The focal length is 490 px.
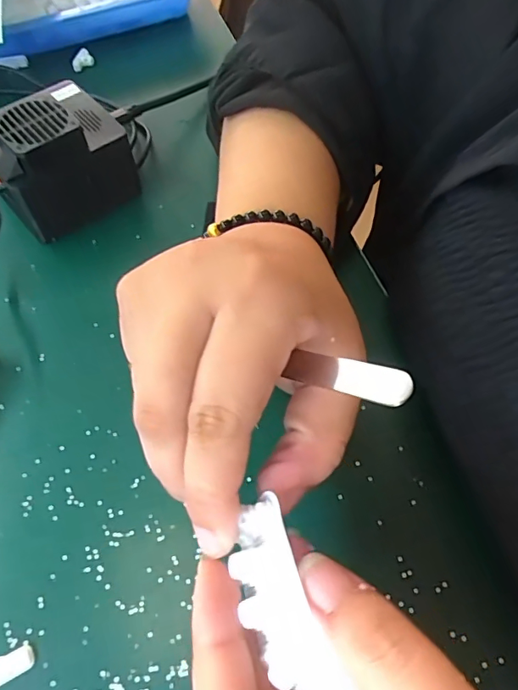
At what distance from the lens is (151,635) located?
19.7cm

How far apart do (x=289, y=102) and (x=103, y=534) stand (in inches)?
9.25

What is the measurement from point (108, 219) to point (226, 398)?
217 mm

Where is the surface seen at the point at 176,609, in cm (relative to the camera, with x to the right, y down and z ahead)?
(-3.4, 10.9, 20.2)

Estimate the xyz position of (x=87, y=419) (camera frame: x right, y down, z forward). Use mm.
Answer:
(-86, 37, 244)

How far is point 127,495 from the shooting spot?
0.739 feet

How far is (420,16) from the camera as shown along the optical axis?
0.260 m

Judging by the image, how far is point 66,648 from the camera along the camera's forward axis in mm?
194

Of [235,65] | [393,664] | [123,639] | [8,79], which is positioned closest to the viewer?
[393,664]

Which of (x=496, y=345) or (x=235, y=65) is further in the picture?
(x=235, y=65)

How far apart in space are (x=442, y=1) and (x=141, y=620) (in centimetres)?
32.3

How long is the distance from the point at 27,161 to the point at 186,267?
0.176 m

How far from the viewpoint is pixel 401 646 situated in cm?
11.5

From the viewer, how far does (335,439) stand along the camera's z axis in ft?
0.528

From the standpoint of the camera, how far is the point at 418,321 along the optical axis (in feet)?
0.787

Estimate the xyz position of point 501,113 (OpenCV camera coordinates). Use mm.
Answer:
(114, -109, 234)

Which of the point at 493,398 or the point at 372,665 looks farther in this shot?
the point at 493,398

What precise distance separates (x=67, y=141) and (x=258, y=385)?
0.695ft

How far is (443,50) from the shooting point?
0.838 feet

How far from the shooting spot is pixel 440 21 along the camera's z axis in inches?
10.00

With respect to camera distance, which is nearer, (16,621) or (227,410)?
(227,410)

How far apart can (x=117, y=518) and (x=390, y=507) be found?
0.406ft

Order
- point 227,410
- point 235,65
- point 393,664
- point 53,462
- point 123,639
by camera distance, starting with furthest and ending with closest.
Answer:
point 235,65 → point 53,462 → point 123,639 → point 227,410 → point 393,664
